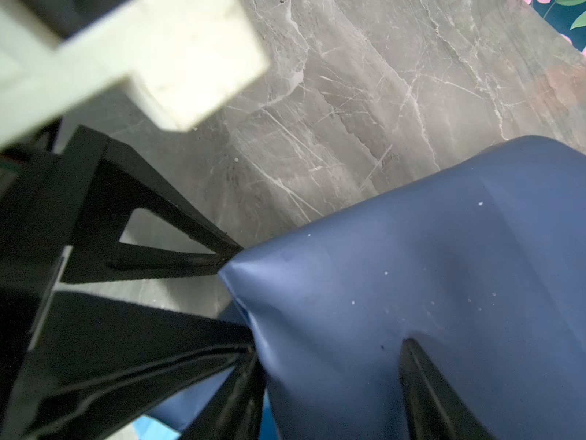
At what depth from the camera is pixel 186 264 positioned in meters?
0.144

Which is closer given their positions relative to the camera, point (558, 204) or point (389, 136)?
point (558, 204)

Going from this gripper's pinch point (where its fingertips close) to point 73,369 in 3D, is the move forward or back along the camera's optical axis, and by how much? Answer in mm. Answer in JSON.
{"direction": "back", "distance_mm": 35}

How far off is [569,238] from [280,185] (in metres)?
0.173

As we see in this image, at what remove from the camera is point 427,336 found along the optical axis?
90 mm

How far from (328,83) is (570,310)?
0.712ft

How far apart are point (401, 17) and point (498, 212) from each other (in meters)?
0.240

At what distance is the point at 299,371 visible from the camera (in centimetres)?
8.6

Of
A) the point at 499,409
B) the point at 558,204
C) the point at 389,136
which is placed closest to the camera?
the point at 499,409

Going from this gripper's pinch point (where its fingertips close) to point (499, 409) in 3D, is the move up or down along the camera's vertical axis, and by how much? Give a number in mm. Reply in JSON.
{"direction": "down", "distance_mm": 19}

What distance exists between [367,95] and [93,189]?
20.3 cm

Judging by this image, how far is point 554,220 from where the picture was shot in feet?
0.340

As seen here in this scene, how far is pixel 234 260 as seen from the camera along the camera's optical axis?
99 millimetres

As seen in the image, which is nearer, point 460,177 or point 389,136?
point 460,177

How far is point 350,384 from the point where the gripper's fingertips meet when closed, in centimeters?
1.3

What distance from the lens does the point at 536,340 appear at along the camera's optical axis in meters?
0.088

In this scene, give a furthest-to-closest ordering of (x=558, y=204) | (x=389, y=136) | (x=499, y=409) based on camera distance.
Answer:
1. (x=389, y=136)
2. (x=558, y=204)
3. (x=499, y=409)

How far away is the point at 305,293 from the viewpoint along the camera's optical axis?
9.4 centimetres

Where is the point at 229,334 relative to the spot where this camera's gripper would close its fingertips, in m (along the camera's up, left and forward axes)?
(0.008, 0.037, 0.003)

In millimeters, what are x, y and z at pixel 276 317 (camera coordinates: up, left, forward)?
(-33, 5, 92)

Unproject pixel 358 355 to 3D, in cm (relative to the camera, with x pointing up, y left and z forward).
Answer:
(-4.6, -2.4, 8.8)

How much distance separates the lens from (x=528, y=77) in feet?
0.735

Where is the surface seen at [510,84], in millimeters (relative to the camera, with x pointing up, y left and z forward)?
(134, -228, 221)

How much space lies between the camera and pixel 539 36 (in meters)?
0.241

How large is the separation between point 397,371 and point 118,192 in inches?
4.99

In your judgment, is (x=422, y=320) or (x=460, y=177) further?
(x=460, y=177)

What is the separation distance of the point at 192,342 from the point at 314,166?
14.3cm
